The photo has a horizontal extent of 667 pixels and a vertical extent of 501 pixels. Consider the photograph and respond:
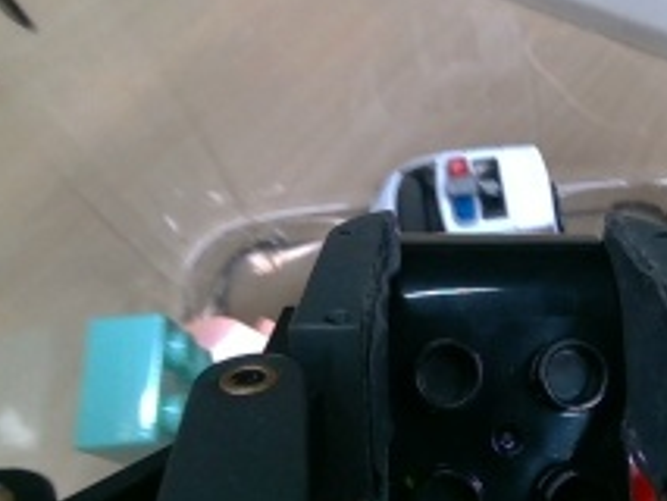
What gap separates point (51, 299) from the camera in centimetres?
17.9

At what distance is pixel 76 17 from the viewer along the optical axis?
0.564ft

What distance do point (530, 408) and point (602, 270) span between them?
0.87 inches

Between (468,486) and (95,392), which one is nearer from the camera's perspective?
(468,486)

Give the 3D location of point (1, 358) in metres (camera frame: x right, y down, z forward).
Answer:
(-0.112, 0.037, 0.254)

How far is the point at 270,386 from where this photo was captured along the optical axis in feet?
0.229

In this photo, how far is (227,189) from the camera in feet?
0.867

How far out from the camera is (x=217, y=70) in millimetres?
294

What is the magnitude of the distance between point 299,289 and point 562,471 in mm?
165

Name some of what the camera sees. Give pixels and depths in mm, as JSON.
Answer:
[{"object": "block", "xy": [515, 405], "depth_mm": 89}]

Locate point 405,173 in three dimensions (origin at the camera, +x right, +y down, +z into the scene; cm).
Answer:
(2.4, -2.5, 22.5)

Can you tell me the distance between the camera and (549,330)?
91mm

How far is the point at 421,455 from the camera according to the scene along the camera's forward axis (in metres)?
0.089

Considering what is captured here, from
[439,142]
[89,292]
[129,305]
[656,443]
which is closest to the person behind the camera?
[656,443]

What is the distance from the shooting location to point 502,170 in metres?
0.203

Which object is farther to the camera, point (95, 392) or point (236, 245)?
point (236, 245)

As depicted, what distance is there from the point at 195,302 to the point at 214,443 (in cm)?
19.0

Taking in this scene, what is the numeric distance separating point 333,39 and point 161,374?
0.175 meters
